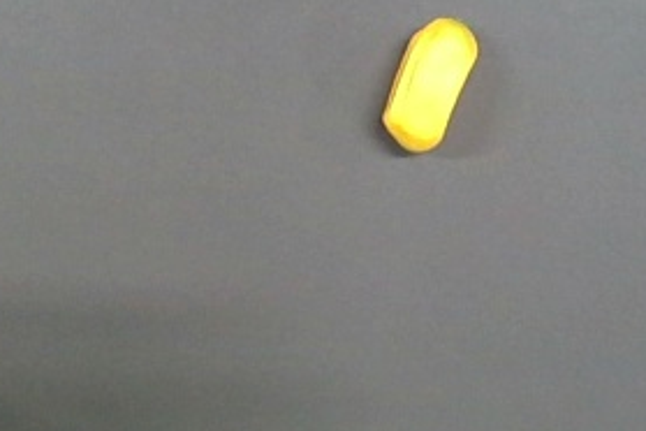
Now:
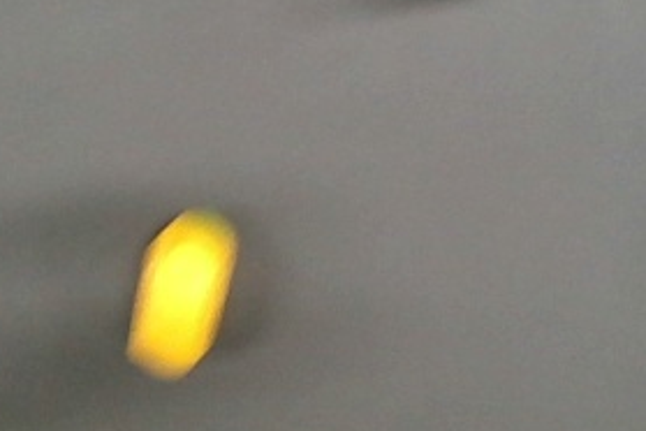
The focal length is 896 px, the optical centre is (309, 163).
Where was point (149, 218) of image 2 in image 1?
[417, 17]
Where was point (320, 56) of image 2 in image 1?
out of view
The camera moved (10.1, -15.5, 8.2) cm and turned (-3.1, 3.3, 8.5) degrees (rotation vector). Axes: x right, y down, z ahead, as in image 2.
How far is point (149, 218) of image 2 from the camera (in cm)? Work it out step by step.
Match in image 1: (417, 17)
Lens distortion: small
Corrected for the turn = (417, 17) rotated by (3.1, -3.3, -8.5) degrees = (340, -43)
Shift in y = -43 - 218 = -261 px
Pixels from centre = -43 - 163 = -206 px
Depth = (focal length * move down - pixels from centre * move ahead) / shift = (896 * (-15.5) - (-206) * 8.2) / (-261) = (-13888 - (-1689.2)) / (-261) = -12198.8 / (-261) = 46.7 cm
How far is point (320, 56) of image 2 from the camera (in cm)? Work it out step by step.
Match in image 1: out of view, so can't triangulate
Estimated depth ~ 45.5 cm
